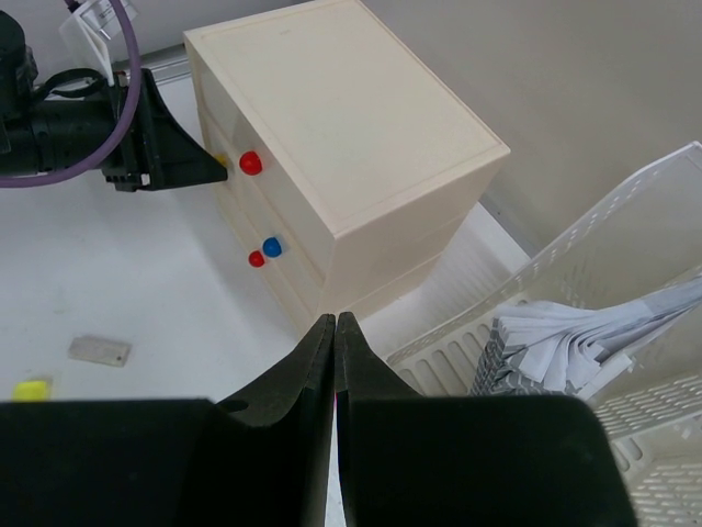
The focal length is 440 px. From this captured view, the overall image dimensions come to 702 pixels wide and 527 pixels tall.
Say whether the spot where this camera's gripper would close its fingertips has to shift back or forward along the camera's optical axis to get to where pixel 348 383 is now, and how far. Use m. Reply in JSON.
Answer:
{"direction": "back", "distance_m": 0.063}

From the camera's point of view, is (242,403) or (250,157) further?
(250,157)

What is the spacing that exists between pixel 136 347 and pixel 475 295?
403 mm

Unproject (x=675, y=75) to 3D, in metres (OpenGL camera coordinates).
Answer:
(0.292, 0.174, -0.389)

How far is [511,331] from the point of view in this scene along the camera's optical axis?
0.262m

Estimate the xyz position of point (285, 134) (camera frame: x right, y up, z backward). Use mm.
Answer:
(-49, 96, -314)

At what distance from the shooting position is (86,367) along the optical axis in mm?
439

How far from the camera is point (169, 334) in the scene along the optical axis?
0.469 metres

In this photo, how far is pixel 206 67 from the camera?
33.8cm

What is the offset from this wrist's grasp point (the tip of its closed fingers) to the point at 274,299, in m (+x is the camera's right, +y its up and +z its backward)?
(-0.087, -0.019, -0.359)

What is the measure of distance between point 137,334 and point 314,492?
0.456 m

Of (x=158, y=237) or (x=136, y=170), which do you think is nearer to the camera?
(x=136, y=170)

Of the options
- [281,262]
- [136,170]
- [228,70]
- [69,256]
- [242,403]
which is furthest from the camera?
[69,256]

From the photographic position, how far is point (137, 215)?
53.1 cm

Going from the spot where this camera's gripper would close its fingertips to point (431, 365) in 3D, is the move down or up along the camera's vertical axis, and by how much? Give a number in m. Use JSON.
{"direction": "down", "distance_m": 0.093}

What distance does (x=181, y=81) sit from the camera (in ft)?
2.143

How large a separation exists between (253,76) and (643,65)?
0.362 m

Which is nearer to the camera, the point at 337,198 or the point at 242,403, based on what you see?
the point at 242,403

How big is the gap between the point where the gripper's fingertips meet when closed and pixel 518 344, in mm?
154

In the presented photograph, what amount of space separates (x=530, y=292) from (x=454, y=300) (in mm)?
93

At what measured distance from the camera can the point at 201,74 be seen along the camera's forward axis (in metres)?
0.359

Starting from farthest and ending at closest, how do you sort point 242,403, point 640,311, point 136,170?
point 136,170, point 640,311, point 242,403

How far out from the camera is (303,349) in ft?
0.353

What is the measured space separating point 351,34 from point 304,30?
42mm

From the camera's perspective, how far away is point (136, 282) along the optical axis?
0.491m

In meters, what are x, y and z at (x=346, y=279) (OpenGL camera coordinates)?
(-0.006, -0.010, -0.354)

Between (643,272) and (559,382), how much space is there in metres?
0.216
